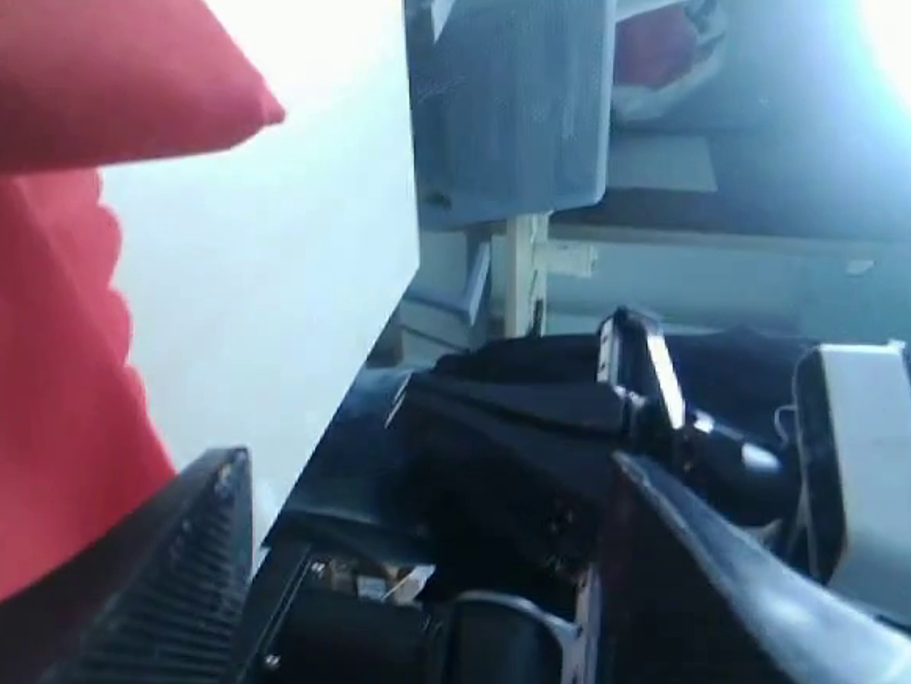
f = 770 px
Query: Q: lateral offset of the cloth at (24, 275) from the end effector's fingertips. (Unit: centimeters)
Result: 13.5 left
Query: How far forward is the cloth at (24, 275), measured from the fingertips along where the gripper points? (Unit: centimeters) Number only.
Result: 14.3
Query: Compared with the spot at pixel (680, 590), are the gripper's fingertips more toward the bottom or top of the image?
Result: top
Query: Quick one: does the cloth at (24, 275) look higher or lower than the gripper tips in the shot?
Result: higher
